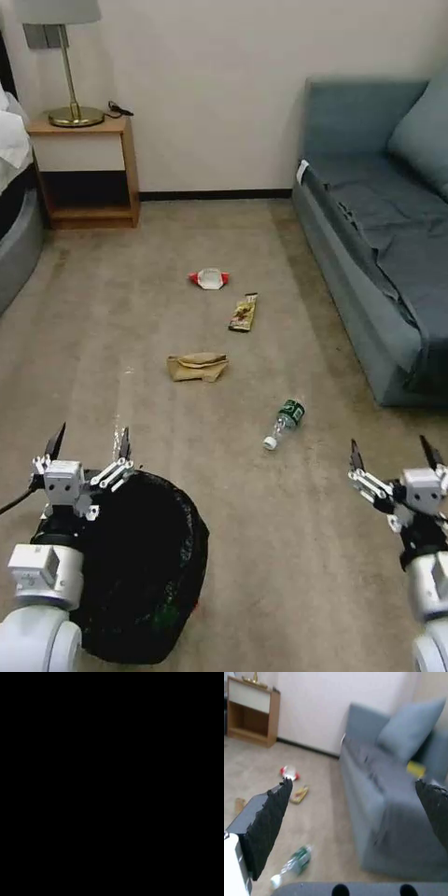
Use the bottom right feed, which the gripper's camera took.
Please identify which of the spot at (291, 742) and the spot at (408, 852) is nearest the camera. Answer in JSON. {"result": "spot at (408, 852)"}
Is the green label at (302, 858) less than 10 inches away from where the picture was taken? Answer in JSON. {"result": false}
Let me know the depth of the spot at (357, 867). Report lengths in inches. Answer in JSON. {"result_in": 28.0}
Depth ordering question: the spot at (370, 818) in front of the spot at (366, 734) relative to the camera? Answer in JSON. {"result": true}
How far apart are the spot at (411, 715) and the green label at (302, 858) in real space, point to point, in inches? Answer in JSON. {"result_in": 50.5}
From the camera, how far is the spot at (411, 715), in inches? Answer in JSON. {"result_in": 52.2}
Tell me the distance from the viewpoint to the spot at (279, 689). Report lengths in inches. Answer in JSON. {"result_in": 71.6}
